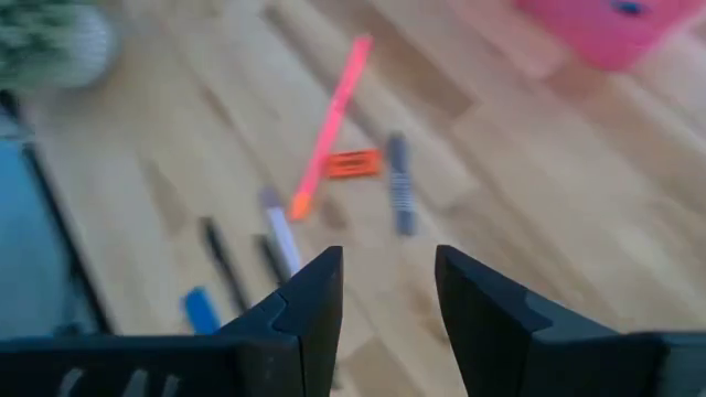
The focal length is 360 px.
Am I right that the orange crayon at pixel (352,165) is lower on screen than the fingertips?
No.
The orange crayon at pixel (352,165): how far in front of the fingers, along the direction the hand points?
About 8.0 inches.
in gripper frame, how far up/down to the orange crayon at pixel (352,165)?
The gripper's vertical error to the orange crayon at pixel (352,165), expressed in its own frame, is 1.0 inches down.
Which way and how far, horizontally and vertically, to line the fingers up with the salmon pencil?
Move 1.5 inches left and 0.1 inches up to align with the salmon pencil.
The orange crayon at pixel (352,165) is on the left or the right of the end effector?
From what I can see, left.
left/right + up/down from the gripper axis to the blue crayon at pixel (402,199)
The sideways and vertical offset from the gripper's axis to the blue crayon at pixel (402,199) is 1.0 inches right and 1.9 inches down.
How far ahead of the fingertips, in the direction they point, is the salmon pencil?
The salmon pencil: 9.2 inches.
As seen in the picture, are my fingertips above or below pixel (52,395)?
In the picture, the fingertips are above pixel (52,395).
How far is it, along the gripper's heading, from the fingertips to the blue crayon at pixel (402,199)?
It's 7.2 inches.
